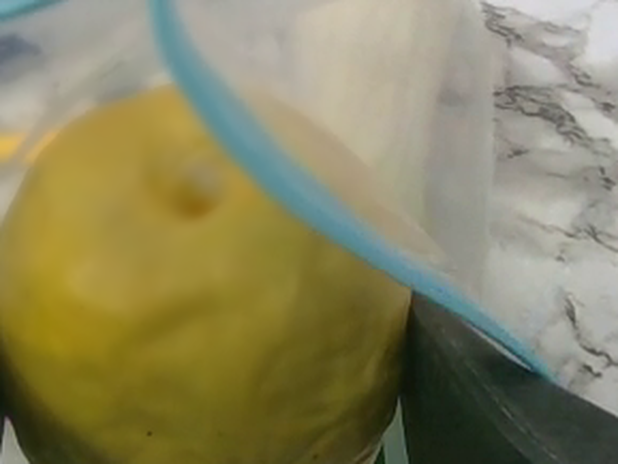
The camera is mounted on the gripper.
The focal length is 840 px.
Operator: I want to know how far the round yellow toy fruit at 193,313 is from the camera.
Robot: 10.9 cm
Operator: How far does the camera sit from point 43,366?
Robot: 11.4 cm
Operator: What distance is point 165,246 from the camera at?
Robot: 11.0 cm
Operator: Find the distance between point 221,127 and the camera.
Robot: 11.1 cm
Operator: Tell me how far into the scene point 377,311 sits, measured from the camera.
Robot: 12.2 cm
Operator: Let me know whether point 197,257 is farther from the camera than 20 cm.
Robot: no
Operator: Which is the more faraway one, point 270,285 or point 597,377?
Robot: point 597,377
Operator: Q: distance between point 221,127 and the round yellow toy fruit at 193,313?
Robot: 2.5 cm
